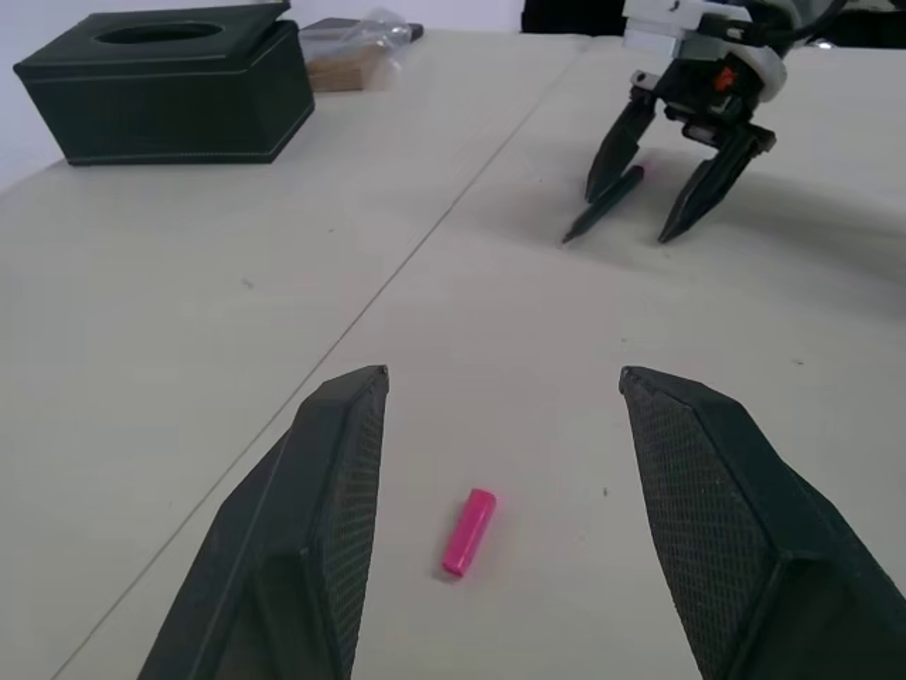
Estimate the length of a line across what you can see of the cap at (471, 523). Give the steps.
True size ≈ 3.4 cm
Edge pixels: (449, 573), (486, 490)
Size in the image = √((486 - 449)² + (573 - 490)²) = 91 px
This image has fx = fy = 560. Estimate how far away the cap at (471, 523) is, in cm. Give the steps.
Distance = focal length × true size / size in the image = 560 × 3.4 / 91 = 20.9 cm
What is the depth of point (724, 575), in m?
0.066
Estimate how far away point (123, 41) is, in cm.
50.8
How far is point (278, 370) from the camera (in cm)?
28.9
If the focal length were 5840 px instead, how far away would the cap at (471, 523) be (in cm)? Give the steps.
Distance = focal length × true size / size in the image = 5840 × 3.4 / 91 = 218.2 cm
